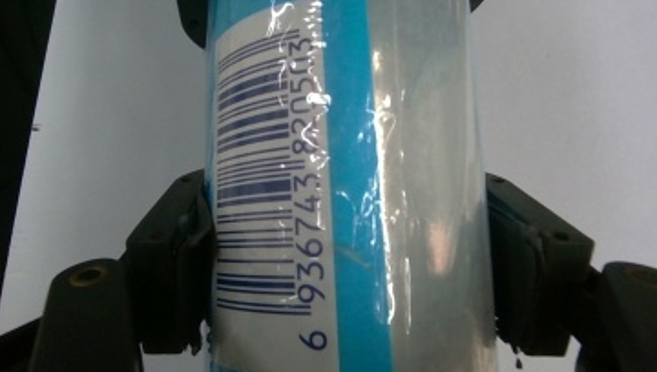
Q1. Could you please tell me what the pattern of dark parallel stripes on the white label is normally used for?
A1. It is a barcode, normally scanned to identify a product, for example at a checkout.

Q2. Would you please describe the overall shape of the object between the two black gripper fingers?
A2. It looks roughly cylindrical, like an upright tube.

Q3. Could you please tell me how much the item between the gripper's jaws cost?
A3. Sorry, the photo doesn't show its price.

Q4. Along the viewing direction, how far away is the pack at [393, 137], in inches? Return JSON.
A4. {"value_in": 2.6}

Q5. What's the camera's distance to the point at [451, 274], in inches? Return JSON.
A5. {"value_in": 2.7}

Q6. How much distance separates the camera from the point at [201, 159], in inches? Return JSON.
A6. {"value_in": 7.3}

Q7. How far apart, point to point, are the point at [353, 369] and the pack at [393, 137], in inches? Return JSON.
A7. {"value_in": 1.5}

